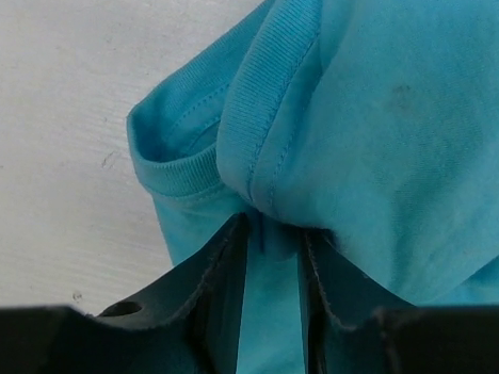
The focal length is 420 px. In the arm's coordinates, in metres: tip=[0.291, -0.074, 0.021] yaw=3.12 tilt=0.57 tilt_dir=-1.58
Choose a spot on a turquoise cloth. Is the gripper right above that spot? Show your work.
Turquoise cloth: pixel (420, 100)
Going straight down, the gripper lands at: (272, 220)
Error right in the image: about 0.044 m
Error up in the image: about 0.045 m
Image right, in the arm's axes = (cos(yaw), sin(yaw)) = (cos(3.12), sin(3.12)) = (-1.000, 0.022)
Image up, in the arm's axes = (-sin(yaw), cos(yaw)) = (-0.022, -1.000)
Move = error right * image right + error up * image up = 0.044 * (-1.000, 0.022) + 0.045 * (-0.022, -1.000) = (-0.045, -0.044) m
Target = tip + move = (0.291, -0.074) + (-0.045, -0.044) = (0.246, -0.118) m
Distance to move = sqrt((-0.045)^2 + (-0.044)^2) = 0.063 m
Lined up (within 0.02 m)? 0.063 >= 0.02, so no
